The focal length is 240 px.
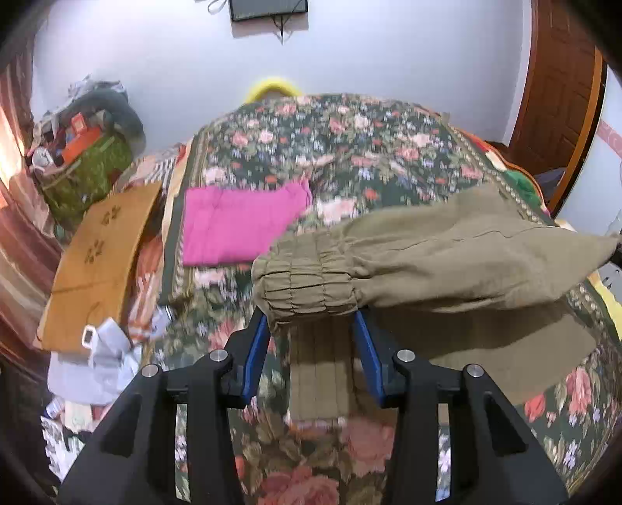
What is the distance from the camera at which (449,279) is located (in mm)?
109

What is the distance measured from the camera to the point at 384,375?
0.223 ft

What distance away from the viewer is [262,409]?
0.159 metres

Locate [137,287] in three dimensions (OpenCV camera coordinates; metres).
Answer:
(-0.366, 0.078, 0.399)

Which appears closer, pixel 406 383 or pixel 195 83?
pixel 406 383

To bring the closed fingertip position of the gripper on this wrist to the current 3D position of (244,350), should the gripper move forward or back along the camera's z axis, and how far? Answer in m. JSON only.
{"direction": "back", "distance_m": 0.050}

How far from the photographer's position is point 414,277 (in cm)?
11.3

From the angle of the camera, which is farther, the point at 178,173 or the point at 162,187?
the point at 162,187

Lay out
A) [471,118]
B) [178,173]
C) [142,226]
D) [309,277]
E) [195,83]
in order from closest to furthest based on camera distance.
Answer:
[309,277] → [142,226] → [178,173] → [195,83] → [471,118]

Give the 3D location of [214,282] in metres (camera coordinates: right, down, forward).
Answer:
(-0.140, 0.047, 0.322)

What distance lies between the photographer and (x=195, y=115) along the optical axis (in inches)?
46.12

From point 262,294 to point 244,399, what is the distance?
2.21 inches

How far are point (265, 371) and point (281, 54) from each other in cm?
146.3

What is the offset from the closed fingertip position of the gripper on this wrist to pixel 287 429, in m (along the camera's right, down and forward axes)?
(-0.019, 0.101, 0.013)

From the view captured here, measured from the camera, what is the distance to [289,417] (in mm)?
152

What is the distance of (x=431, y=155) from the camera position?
47.1 cm

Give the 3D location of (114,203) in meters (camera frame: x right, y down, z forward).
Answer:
(-0.610, -0.143, 0.539)

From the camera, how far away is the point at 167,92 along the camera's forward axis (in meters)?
0.999

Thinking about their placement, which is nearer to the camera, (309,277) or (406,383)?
(406,383)

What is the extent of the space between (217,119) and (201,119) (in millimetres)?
785

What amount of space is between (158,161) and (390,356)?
97.4 centimetres

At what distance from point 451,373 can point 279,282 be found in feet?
0.278

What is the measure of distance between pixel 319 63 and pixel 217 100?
641 mm

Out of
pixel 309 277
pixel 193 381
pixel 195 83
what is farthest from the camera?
pixel 195 83

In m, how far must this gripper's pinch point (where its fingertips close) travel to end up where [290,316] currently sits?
0.025

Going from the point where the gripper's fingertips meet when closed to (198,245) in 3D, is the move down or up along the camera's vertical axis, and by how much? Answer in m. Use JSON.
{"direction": "up", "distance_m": 0.043}

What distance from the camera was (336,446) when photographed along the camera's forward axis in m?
0.129
